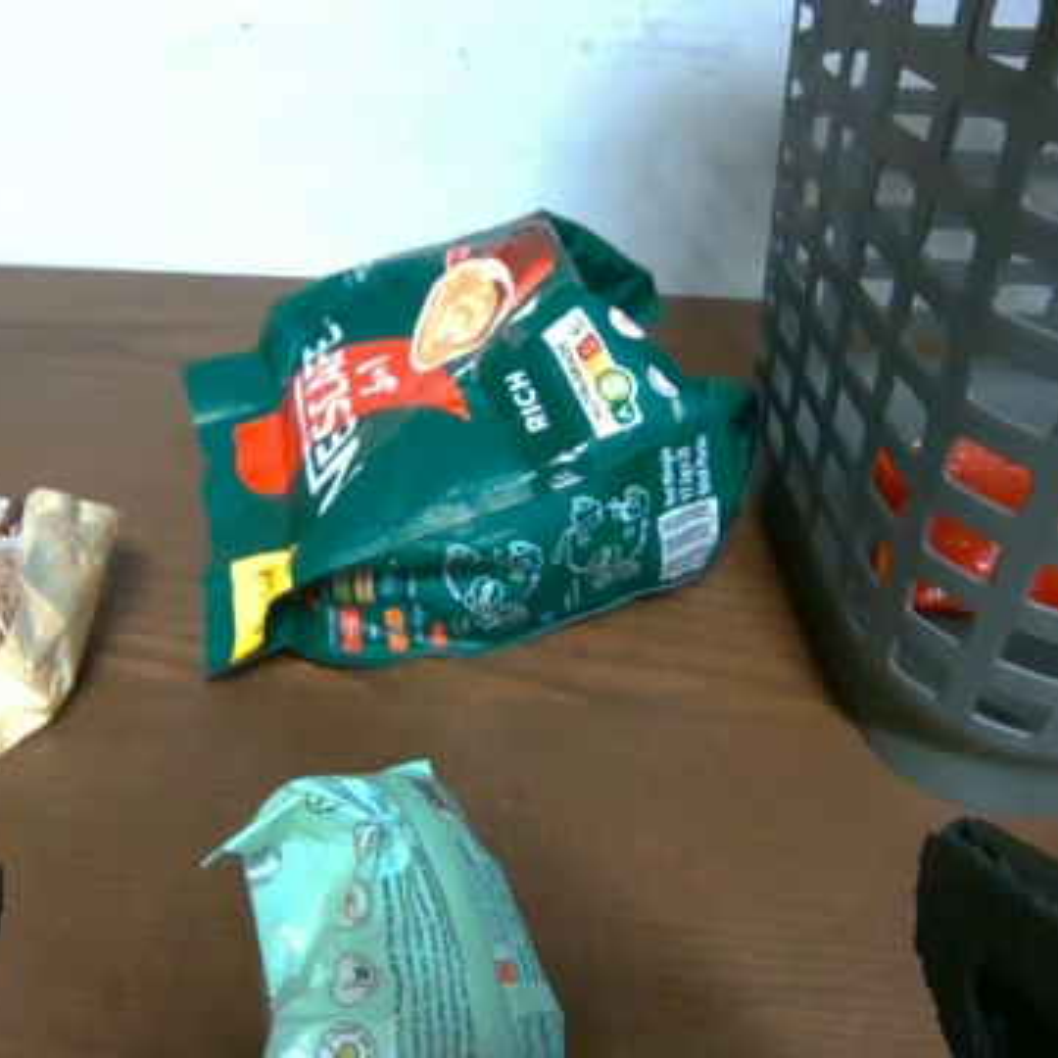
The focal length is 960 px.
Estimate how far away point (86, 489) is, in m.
0.421
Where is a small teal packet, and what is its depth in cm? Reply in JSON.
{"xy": [404, 974], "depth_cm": 20.1}
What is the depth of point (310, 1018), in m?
0.197
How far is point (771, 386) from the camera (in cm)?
38.8
